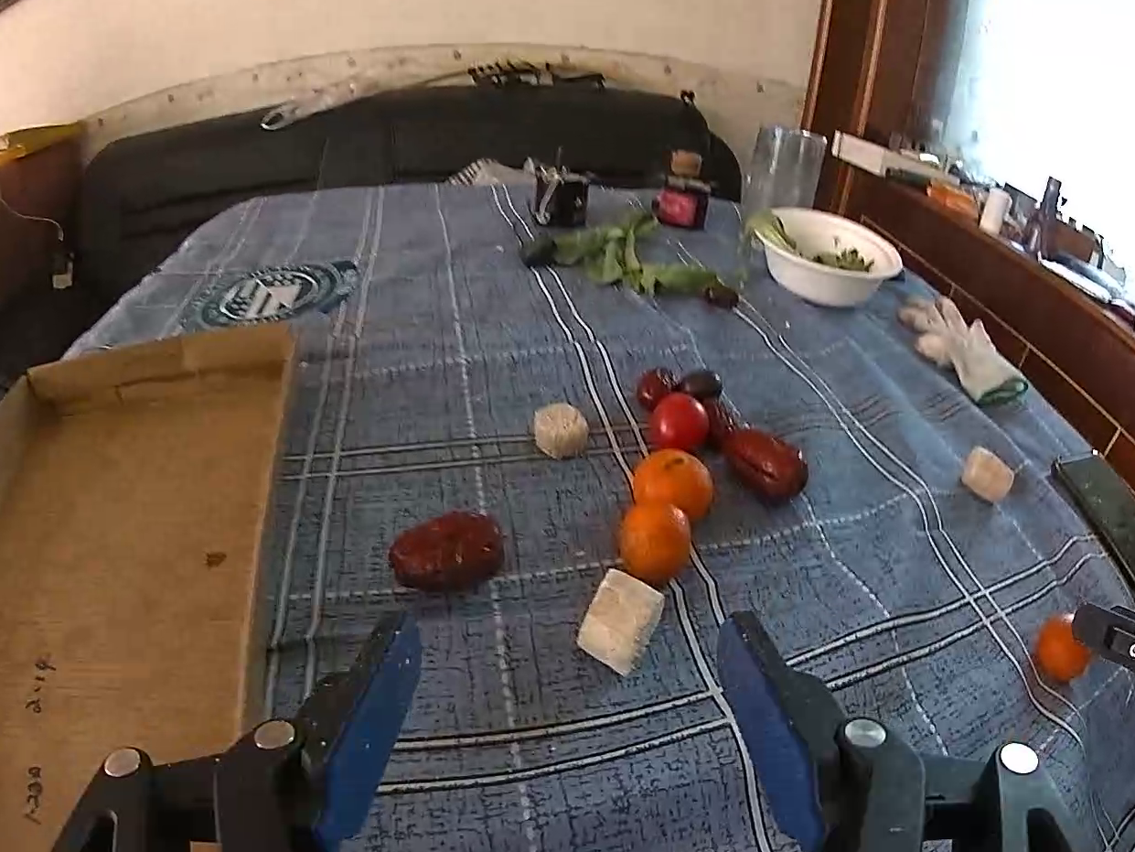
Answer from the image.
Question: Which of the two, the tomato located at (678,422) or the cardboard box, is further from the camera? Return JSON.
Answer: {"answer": "tomato"}

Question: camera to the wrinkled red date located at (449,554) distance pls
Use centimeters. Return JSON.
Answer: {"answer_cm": 20.0}

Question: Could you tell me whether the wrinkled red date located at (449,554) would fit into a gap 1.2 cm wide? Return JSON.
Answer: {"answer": false}

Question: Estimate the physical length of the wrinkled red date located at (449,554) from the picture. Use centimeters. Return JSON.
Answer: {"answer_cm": 4.3}

